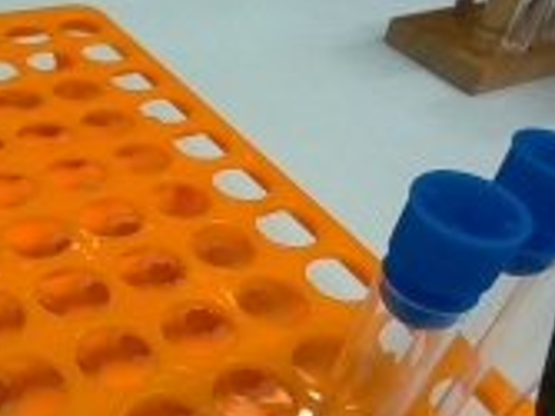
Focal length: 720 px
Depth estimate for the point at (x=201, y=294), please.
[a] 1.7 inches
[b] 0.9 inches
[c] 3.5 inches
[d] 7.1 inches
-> d
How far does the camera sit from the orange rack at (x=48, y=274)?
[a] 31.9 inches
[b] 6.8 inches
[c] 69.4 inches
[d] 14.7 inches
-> b
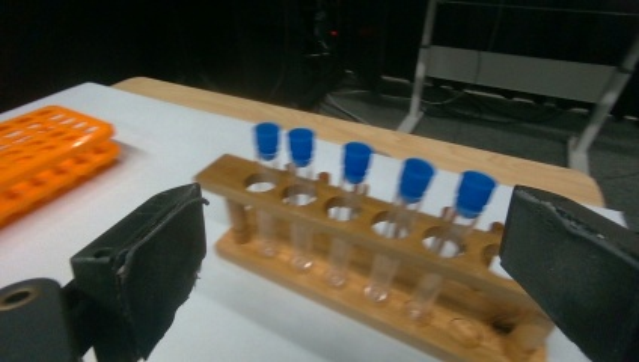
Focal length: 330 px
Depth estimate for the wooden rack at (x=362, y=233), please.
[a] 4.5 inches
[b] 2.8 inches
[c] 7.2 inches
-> c
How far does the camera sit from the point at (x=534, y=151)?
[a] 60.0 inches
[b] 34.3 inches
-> a
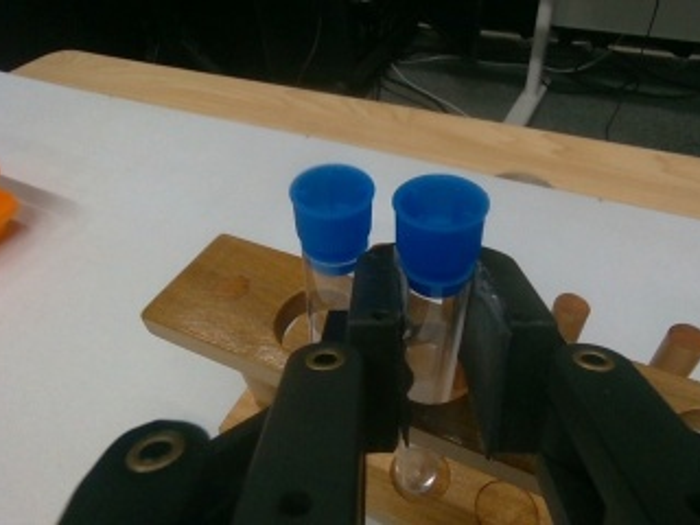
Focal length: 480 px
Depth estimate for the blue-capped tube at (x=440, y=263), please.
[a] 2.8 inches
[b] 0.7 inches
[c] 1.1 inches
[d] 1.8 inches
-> a
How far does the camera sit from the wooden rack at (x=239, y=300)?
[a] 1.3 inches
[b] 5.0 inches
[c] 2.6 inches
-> b
